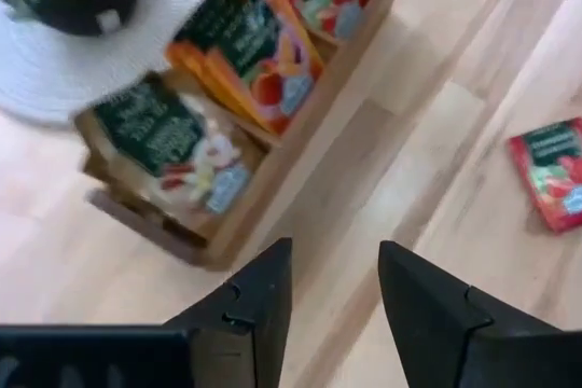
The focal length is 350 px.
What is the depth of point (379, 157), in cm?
25.5
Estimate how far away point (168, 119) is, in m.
0.184
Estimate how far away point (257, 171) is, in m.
0.213
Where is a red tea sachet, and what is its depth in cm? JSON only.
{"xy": [566, 171], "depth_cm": 25.2}
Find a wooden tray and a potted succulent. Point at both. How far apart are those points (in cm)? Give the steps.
Wooden tray: at (212, 253), depth ≈ 19.0 cm
Potted succulent: at (87, 17), depth ≈ 22.4 cm
Offset across the image ≈ 17.3 cm
Depth offset = 22.4 − 19.0 = 3.4 cm
Distance = √(offset across the image² + depth offset²) = √(17.3² + 3.4²) = 17.6 cm
